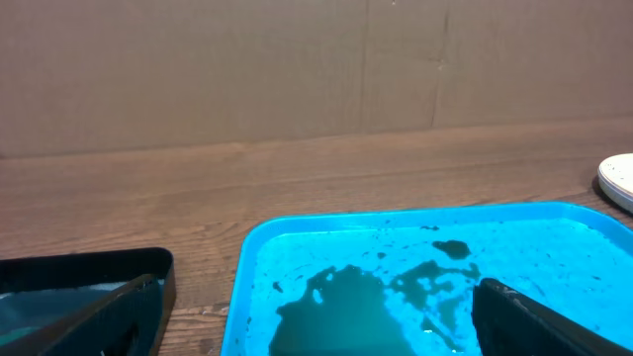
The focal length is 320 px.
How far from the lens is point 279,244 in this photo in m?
0.353

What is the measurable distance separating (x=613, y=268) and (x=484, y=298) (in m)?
0.333

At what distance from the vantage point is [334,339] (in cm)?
25.5

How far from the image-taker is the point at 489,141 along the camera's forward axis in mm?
581

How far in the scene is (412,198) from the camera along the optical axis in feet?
1.419

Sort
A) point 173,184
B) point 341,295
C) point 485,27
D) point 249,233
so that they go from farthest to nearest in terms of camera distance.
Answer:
point 485,27
point 173,184
point 249,233
point 341,295

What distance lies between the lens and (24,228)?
0.394 metres

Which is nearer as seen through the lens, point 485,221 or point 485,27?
point 485,221

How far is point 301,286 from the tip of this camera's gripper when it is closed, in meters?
0.219

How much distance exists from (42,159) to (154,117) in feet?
0.709

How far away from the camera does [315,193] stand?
44.9 cm

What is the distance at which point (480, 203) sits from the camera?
0.416m

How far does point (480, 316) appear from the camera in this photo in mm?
92

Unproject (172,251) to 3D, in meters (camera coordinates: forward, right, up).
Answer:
(0.353, -0.160, -0.080)

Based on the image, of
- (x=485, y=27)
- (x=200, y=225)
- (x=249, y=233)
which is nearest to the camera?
(x=249, y=233)

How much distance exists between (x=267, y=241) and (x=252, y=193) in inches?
4.51

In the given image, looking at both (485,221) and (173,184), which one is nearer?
(485,221)

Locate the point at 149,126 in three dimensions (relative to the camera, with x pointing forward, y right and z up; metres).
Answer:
(0.570, -0.299, 0.094)

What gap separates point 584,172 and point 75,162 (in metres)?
0.824

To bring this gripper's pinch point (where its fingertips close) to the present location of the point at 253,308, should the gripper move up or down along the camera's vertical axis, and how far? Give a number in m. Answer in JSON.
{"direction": "down", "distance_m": 0.080}

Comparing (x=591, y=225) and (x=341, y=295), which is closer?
(x=341, y=295)

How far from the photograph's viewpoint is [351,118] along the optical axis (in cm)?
60.7

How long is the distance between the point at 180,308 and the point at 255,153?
31.8 centimetres

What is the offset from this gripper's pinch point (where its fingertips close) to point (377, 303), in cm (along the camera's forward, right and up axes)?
(18.9, 5.4, -7.6)

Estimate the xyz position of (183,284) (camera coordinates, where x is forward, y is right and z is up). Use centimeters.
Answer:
(31.3, -13.1, -10.3)

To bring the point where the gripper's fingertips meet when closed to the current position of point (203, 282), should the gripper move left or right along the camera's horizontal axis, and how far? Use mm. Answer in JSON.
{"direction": "left", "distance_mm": 111}

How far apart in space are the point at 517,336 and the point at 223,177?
463 millimetres
